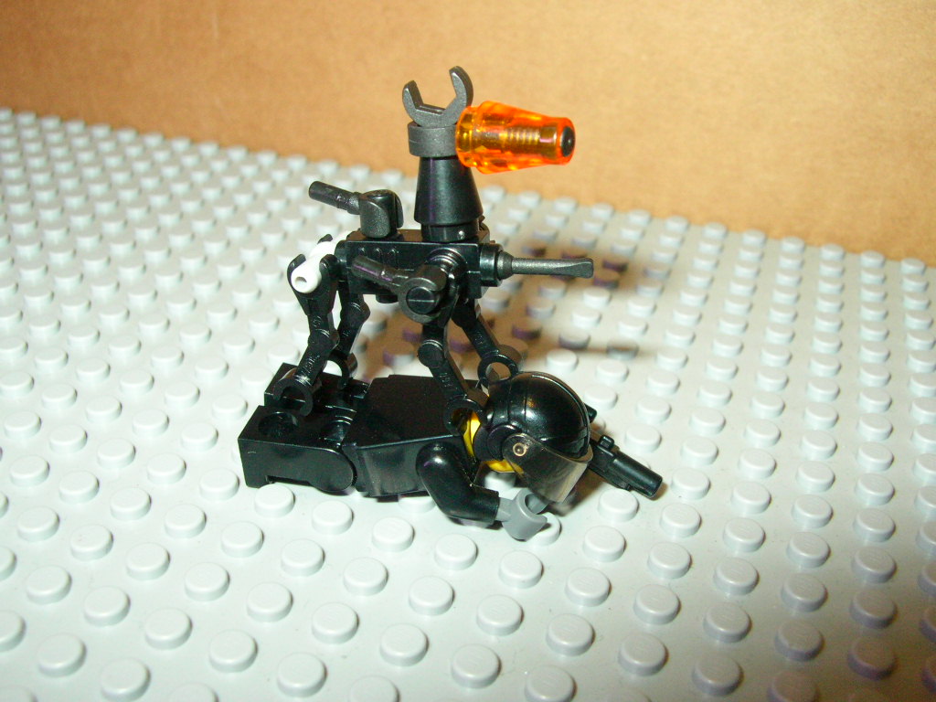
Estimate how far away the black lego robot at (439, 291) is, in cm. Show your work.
Endpoints: (451, 68), (451, 519)
Real span ≈ 5.3 cm
Span in the image = 519 - 68 = 451 px
Focal length ≈ 1000 px
Depth = focal length * real span / span in the image = 1000 * 5.3 / 451 = 11.8 cm
